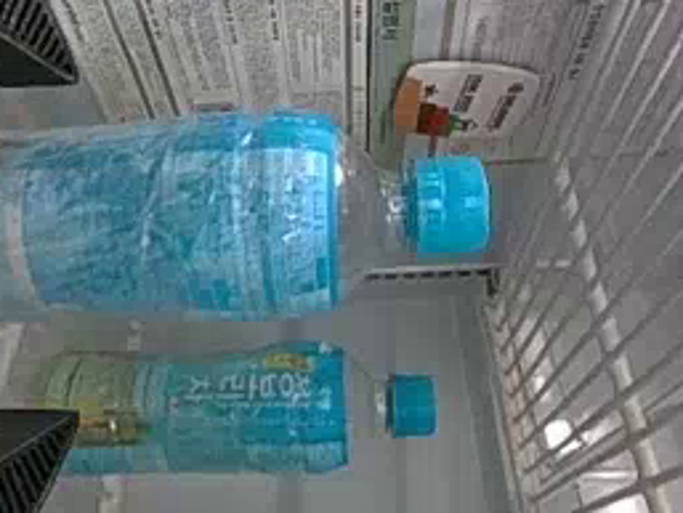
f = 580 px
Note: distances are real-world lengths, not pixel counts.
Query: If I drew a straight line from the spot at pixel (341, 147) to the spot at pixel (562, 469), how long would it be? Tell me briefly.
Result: That's roughly 0.264 m.
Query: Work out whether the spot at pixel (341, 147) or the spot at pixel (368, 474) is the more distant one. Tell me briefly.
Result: Farther: the spot at pixel (368, 474)
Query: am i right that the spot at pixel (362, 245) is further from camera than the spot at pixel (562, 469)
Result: nope
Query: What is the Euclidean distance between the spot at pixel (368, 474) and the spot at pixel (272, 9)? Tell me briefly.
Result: About 0.320 m.
